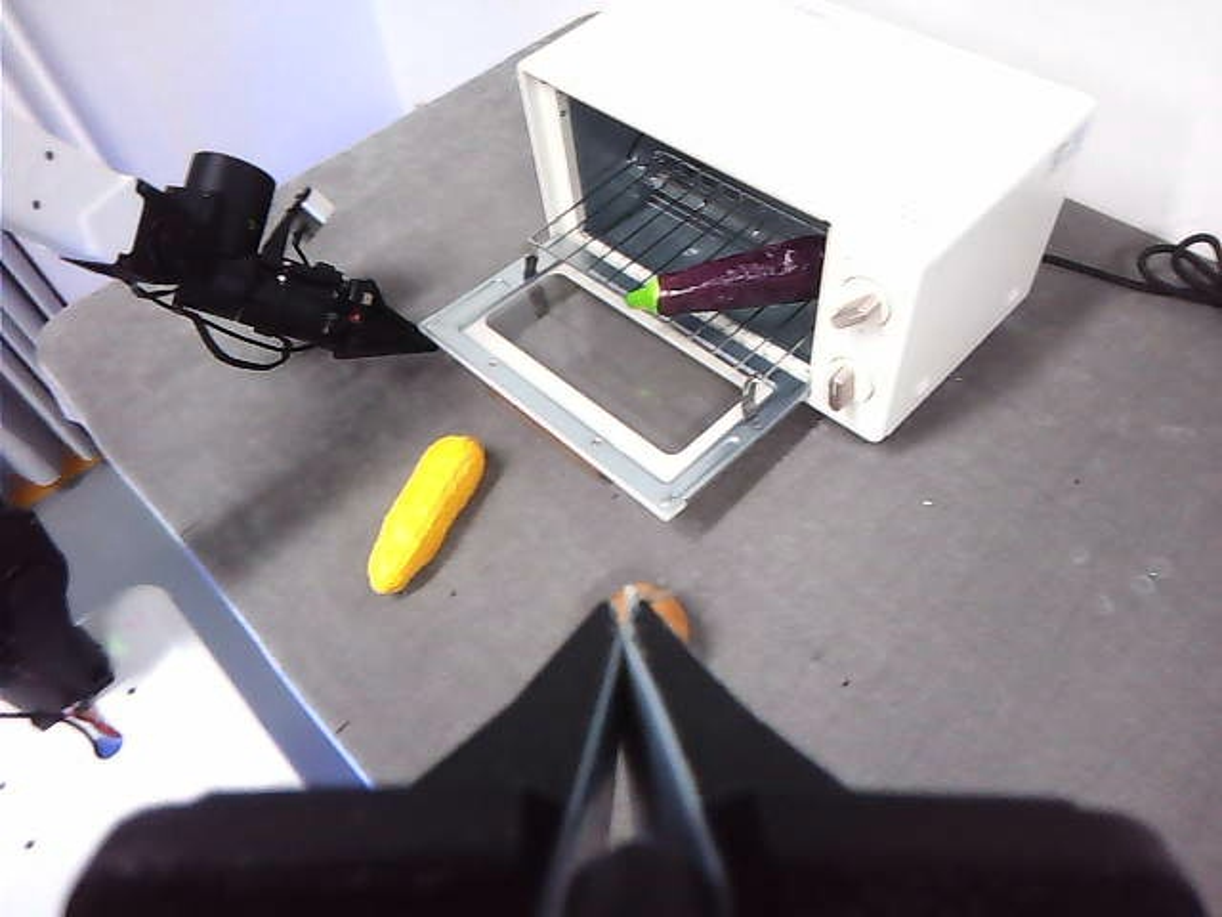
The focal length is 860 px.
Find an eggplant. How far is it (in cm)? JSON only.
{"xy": [736, 277], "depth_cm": 62.8}
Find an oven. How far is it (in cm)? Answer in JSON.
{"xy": [841, 115], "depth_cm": 58.2}
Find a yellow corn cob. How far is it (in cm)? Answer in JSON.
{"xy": [430, 509], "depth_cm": 62.2}
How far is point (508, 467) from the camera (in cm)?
68.3
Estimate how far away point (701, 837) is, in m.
0.075
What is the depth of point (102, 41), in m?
1.264
